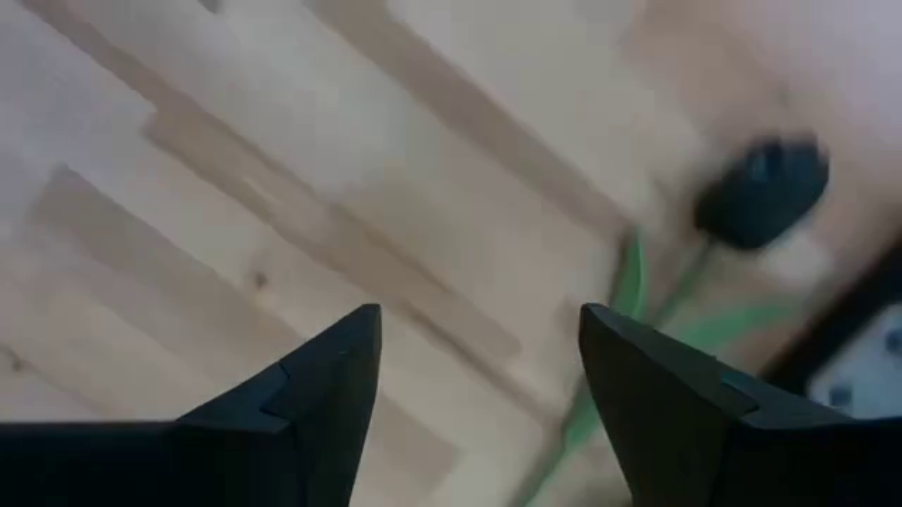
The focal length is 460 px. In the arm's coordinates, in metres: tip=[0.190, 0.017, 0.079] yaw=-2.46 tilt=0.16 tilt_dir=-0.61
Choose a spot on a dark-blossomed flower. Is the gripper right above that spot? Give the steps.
Dark-blossomed flower: pixel (763, 190)
Spot straight below the gripper: (483, 250)
Gap right in the picture ≈ 0.100 m
Gap up in the picture ≈ 0.028 m
Picture right, in the arm's axes = (cos(yaw), sin(yaw)) = (cos(-2.46), sin(-2.46)) = (-0.777, -0.630)
Picture up, in the arm's axes = (-sin(yaw), cos(yaw)) = (0.630, -0.777)
Move = gap right × picture right + gap up × picture up = 0.100 × (-0.777, -0.630) + 0.028 × (0.630, -0.777) = (-0.060, -0.085) m
Target = tip + move = (0.190, 0.017) + (-0.060, -0.085) = (0.130, -0.068) m
Length of the move = √((-0.060)² + (-0.085)²) = 0.104 m
Lined up (within 0.02 m)? 0.104 ≥ 0.02, so no
